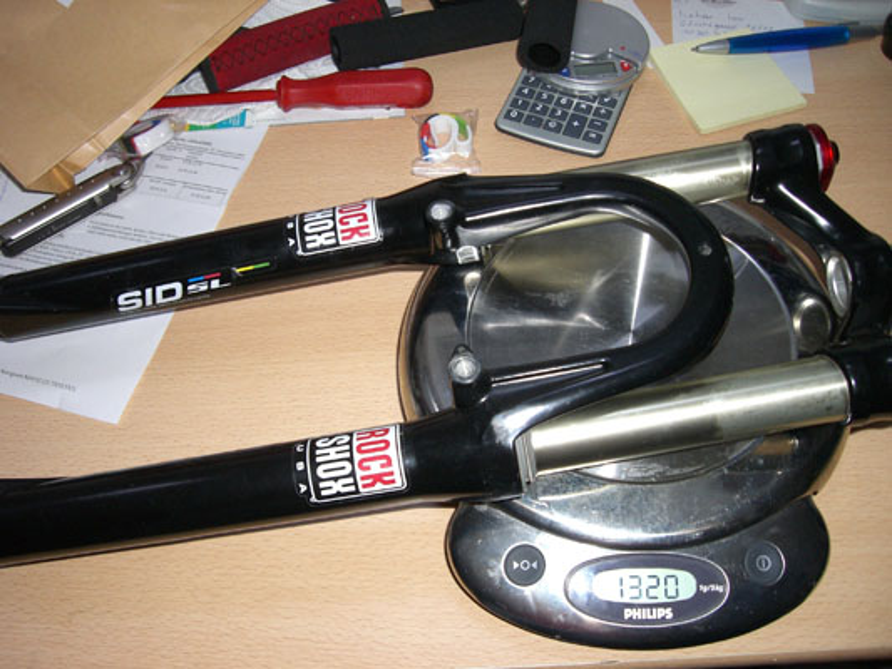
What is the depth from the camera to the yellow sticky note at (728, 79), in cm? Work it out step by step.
Opposite edges: (651, 52), (805, 103)
True size parallel to the image plane ≈ 10.7 cm
Size in the image = sqrt((805 - 651)^2 + (103 - 52)^2) = 162 px
Focal length ≈ 980 px
Depth = focal length * true size / size in the image = 980 * 10.7 / 162 = 64.7 cm
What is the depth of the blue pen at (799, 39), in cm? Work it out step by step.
Opposite edges: (693, 50), (882, 31)
True size parallel to the image plane ≈ 12.6 cm
Size in the image = sqrt((882 - 693)^2 + (50 - 31)^2) = 190 px
Depth = focal length * true size / size in the image = 980 * 12.6 / 190 = 65.0 cm
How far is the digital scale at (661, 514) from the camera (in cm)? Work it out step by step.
Opposite edges: (397, 341), (830, 341)
True size parallel to the image plane ≈ 22.0 cm
Size in the image = 830 - 397 = 433 px
Depth = focal length * true size / size in the image = 980 * 22.0 / 433 = 49.8 cm
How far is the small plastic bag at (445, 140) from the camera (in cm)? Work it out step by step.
Opposite edges: (411, 167), (480, 167)
True size parallel to the image plane ≈ 4.3 cm
Size in the image = 480 - 411 = 69 px
Depth = focal length * true size / size in the image = 980 * 4.3 / 69 = 61.1 cm
